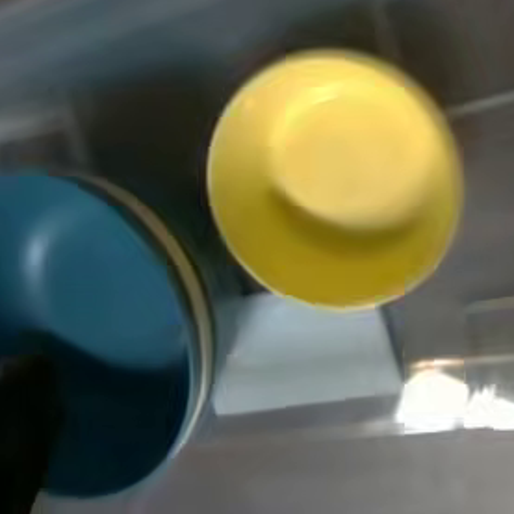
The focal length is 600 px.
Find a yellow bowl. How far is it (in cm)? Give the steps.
Location: (334, 182)
Endpoints: (334, 49), (334, 308)
Apparent size = 308 - 49 = 259 px
Real size ≈ 12.8 cm
Depth = focal length × real size / apparent size = 600 × 12.8 / 259 = 29.7 cm
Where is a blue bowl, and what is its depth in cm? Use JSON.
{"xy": [56, 312], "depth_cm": 36.5}
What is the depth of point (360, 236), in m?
0.32
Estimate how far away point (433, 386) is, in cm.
34.6
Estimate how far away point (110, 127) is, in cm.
38.1
